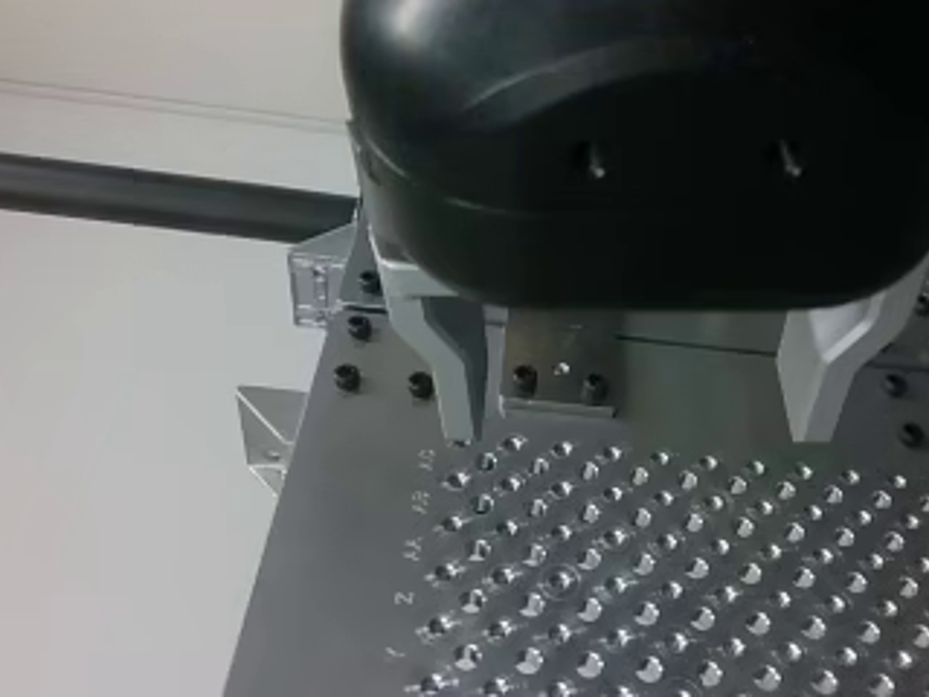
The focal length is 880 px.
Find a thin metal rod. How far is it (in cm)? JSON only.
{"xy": [13, 181], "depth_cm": 46.3}
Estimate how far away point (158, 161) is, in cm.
145.2
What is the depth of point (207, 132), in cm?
152.5
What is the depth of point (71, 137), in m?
1.467
